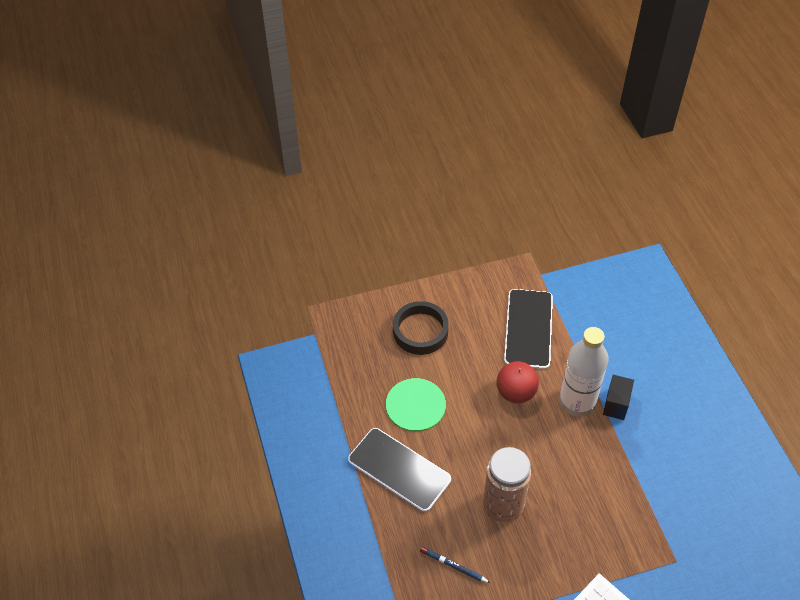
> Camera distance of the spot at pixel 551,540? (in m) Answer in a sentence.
The photo places the spot at pixel 551,540 at a depth of 1.57m.
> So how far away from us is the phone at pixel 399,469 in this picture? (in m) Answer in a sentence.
The estimated depth of the phone at pixel 399,469 from the camera is 1.64m.
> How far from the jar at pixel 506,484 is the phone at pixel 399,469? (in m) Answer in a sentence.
The real-world distance between the phone at pixel 399,469 and the jar at pixel 506,484 is approximately 0.21m.
